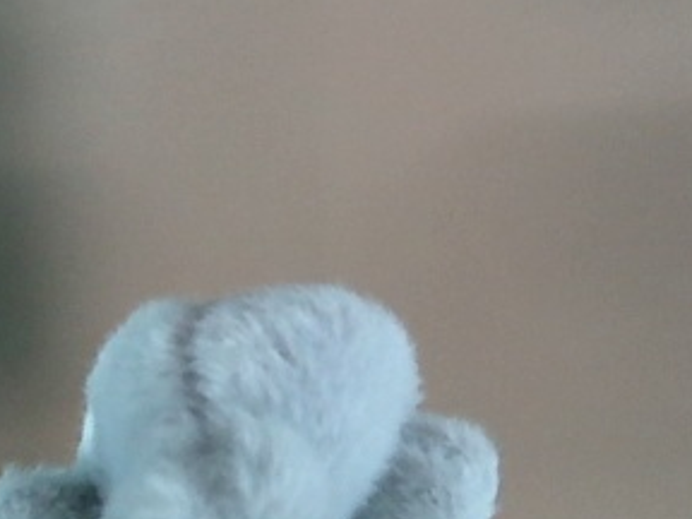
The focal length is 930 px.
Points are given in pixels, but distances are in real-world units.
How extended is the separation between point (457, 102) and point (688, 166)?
10.5cm

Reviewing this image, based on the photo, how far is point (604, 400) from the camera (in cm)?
44.8

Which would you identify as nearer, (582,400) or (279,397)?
(279,397)

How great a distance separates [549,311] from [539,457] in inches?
3.00

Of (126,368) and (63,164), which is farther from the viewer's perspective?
(63,164)

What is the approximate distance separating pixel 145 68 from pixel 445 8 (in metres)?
0.129

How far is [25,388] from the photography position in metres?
0.439

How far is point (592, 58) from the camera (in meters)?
0.390

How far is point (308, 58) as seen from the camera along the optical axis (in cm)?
38.7

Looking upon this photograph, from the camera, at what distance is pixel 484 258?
422mm

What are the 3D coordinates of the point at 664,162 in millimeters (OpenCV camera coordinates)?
(137, -43, 407)

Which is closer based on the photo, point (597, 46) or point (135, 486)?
point (135, 486)

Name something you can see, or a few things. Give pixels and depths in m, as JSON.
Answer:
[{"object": "grey plush", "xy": [248, 484], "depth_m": 0.125}]

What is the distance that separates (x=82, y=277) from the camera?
1.377 feet

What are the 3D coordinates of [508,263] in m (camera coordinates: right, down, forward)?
(0.072, 0.001, 0.423)

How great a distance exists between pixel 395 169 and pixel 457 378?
10.6 cm

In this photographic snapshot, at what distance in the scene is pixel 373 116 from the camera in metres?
0.397

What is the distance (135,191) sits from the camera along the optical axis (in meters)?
0.406
